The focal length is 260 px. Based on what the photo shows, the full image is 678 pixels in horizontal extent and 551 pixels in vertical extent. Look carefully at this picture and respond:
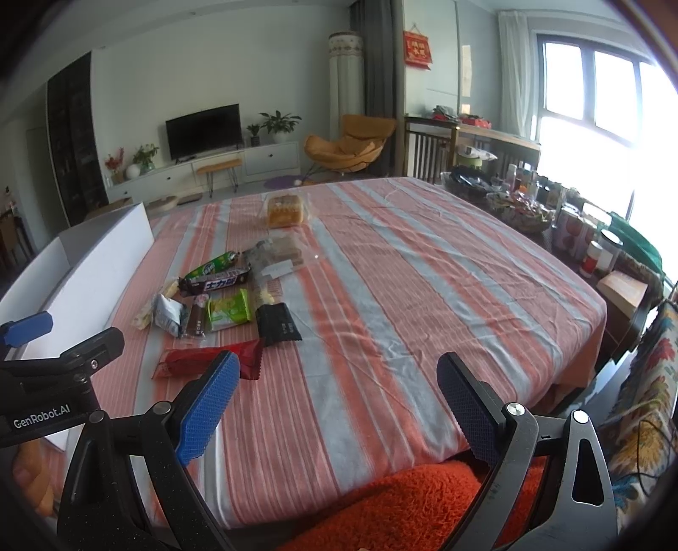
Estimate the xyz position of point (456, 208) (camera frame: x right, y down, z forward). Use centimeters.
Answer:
(29.9, -17.9, 58.1)

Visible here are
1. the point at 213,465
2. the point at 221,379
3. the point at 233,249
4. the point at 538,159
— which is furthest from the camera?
the point at 538,159

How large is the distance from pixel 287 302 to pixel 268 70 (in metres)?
3.079

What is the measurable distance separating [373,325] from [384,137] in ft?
7.816

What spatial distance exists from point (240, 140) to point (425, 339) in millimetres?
2996

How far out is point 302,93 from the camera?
2.406 meters

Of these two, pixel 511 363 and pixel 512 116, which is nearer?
pixel 511 363

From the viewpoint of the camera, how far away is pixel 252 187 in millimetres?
2467

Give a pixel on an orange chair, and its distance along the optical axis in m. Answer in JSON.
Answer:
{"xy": [347, 143], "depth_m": 2.216}

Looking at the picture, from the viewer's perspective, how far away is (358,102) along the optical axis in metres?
2.336

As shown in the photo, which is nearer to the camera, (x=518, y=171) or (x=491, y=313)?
(x=491, y=313)

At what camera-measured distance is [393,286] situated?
1.122ft

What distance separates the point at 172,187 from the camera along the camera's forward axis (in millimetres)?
2365

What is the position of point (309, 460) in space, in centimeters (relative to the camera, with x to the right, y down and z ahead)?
(-2.0, 13.9, 16.7)

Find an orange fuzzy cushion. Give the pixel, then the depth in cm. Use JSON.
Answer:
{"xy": [401, 500], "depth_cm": 11.7}

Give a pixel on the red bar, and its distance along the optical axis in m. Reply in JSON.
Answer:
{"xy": [190, 361], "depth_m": 0.208}

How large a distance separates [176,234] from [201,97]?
273.4 centimetres

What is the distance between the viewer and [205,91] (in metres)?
2.057

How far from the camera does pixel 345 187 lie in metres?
0.701

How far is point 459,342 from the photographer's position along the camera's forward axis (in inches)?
10.09
